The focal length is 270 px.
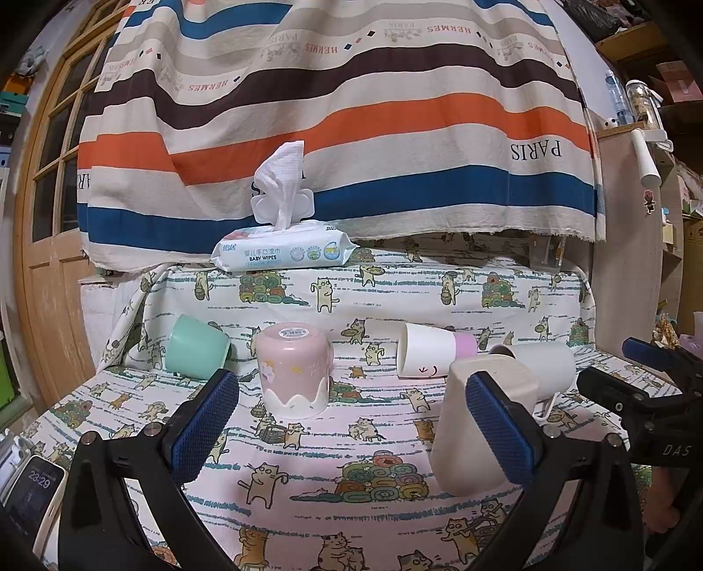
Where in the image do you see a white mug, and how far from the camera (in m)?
(545,364), 0.243 m

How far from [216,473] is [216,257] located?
0.30m

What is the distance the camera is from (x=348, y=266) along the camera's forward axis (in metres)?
0.41

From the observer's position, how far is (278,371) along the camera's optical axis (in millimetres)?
261

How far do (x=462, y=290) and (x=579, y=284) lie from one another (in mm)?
336

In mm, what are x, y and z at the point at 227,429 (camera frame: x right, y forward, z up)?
(-129, 237, -143)

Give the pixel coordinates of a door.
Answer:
(52,175)

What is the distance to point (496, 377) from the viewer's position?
16.2 cm

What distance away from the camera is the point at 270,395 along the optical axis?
271 mm

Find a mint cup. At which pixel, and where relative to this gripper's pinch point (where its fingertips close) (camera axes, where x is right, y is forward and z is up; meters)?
(195, 353), offset (-0.216, 0.197, -0.050)

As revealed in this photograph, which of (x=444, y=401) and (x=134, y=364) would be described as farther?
(x=134, y=364)

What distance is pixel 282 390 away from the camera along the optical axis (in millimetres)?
265

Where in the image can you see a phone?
[32, 488]

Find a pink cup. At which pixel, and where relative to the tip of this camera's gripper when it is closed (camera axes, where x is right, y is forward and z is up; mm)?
[295, 368], offset (-55, 131, -41)

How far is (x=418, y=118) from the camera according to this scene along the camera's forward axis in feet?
1.26

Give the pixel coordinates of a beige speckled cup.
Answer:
(475, 434)

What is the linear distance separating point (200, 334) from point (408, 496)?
1.088 feet

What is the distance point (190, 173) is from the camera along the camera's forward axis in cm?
36.0

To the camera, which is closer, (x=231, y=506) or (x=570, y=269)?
(x=231, y=506)

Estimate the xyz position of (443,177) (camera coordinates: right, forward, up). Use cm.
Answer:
(15.7, 40.4, 19.4)

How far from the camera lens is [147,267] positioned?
1.156 ft

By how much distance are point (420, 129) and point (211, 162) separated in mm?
356

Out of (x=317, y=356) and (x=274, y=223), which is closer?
(x=317, y=356)
